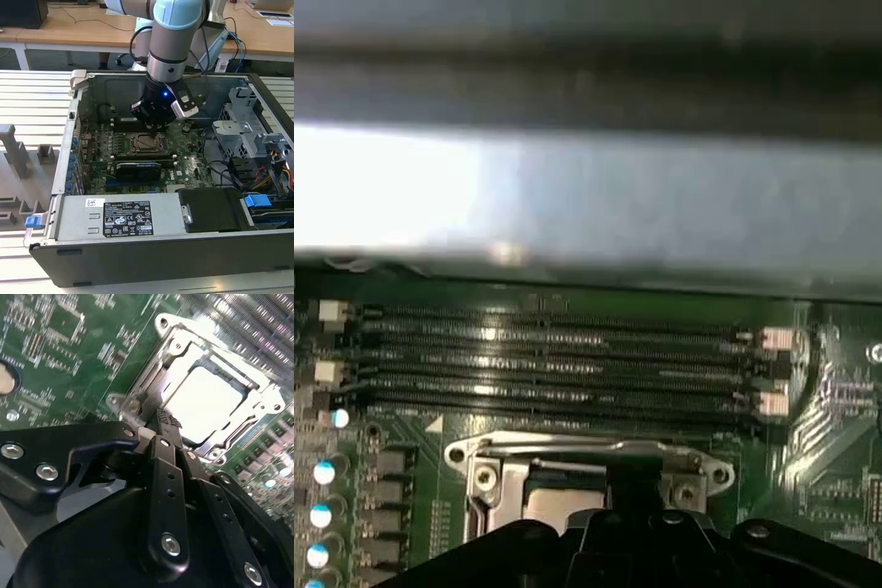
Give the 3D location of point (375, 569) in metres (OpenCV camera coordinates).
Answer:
(-0.076, 0.098, 0.172)

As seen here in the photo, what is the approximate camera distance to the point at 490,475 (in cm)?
16.8

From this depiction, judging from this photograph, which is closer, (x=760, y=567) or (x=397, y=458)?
(x=760, y=567)

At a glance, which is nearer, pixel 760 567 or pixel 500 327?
pixel 760 567

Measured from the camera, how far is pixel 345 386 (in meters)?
0.167

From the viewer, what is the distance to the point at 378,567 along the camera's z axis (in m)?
0.172

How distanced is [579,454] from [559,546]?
6.2 cm

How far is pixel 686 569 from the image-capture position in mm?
95

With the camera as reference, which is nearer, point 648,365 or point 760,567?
point 760,567

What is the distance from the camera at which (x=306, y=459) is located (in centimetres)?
17.9

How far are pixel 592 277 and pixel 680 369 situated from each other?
0.146ft

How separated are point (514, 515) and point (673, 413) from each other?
64mm

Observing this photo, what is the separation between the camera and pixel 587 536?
0.348ft

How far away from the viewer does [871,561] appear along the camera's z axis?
0.092m

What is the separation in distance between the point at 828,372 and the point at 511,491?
0.118 metres

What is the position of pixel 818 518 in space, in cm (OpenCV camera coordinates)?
(8.0, 7.8, 16.5)

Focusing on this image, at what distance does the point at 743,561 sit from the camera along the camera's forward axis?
102 mm

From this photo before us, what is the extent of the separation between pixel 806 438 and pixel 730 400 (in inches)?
1.19

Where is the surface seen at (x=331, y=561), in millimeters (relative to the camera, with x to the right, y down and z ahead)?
(-93, 97, 175)

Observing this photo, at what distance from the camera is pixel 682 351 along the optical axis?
17.0 centimetres

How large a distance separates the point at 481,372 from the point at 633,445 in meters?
0.059
